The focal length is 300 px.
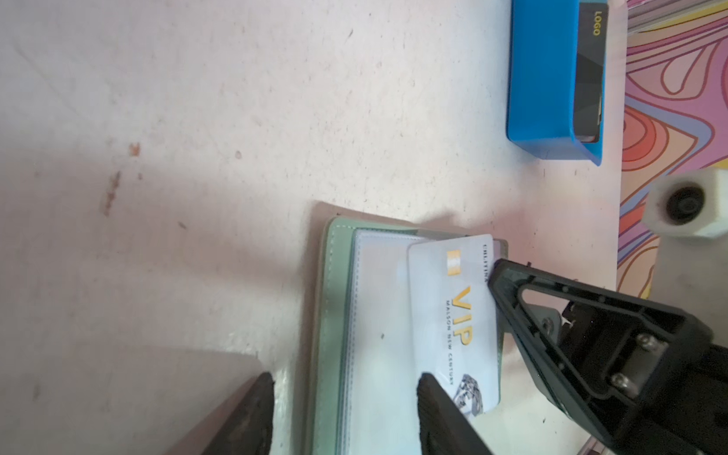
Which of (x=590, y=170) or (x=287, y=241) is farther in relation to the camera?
(x=590, y=170)

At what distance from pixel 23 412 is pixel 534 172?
30.6 centimetres

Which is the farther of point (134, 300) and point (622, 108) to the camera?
point (622, 108)

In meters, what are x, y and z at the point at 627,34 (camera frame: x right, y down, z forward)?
(0.559, -0.387, 0.662)

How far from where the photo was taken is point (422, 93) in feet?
0.479

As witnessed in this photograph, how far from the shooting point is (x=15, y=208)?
5.6 cm

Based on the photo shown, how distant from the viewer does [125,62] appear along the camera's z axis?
0.219ft

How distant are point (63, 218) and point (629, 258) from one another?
81.3 cm

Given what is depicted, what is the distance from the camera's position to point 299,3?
3.85 inches

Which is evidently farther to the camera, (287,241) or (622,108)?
(622,108)

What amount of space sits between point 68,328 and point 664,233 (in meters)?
0.255

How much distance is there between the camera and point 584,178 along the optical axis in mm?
387

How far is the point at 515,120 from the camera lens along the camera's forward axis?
8.40 inches

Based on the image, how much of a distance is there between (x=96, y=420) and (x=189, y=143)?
2.63 inches

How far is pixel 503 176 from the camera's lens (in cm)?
21.5

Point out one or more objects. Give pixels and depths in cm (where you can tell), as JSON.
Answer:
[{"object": "white VIP card", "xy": [453, 322], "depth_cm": 14.7}, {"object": "clear sleeves", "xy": [377, 313]}]

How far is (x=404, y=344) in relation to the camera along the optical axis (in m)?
0.130

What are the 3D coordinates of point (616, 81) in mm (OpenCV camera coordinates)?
(438, -239, 540)
